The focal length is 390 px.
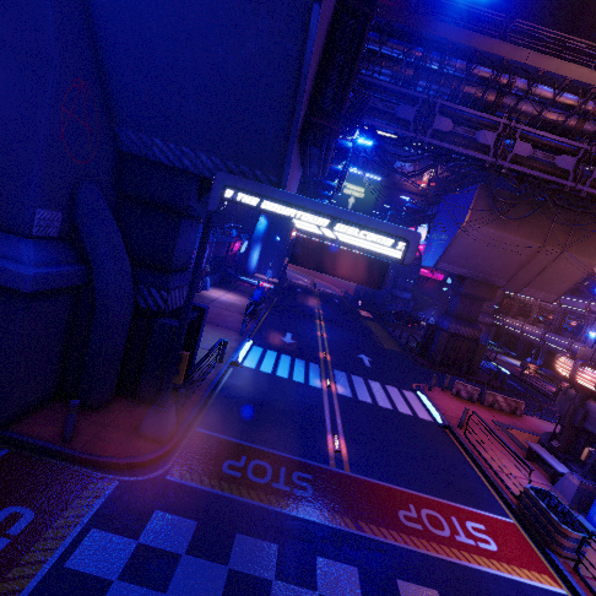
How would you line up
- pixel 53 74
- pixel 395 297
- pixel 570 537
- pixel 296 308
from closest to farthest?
pixel 53 74
pixel 570 537
pixel 296 308
pixel 395 297

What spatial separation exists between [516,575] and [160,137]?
48.6 ft

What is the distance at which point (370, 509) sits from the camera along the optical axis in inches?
414

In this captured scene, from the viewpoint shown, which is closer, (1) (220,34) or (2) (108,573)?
(2) (108,573)

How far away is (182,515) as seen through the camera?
833cm

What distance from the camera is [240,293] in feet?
123

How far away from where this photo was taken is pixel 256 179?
11.4m

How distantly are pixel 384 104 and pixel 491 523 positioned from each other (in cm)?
2192

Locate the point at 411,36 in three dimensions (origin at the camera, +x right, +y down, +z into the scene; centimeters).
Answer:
(620, -1426, 2226)

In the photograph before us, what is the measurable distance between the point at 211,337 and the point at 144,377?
8.86 metres

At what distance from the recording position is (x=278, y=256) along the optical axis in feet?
197

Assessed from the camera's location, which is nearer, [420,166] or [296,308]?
[296,308]

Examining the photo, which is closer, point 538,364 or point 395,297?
point 538,364

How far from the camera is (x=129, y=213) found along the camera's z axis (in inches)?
490

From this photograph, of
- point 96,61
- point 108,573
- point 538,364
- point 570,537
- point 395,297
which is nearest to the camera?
point 108,573

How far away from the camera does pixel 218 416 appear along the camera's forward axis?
13.2m

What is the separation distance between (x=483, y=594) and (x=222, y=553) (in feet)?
19.9

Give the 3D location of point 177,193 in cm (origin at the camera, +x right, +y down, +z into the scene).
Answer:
(-363, -311, 1193)

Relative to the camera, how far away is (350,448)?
44.9 feet

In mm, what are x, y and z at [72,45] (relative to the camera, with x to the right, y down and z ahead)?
(-4886, -5443, 8794)

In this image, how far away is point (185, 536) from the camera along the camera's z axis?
781cm

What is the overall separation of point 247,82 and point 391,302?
51330mm

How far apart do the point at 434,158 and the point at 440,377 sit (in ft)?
49.7
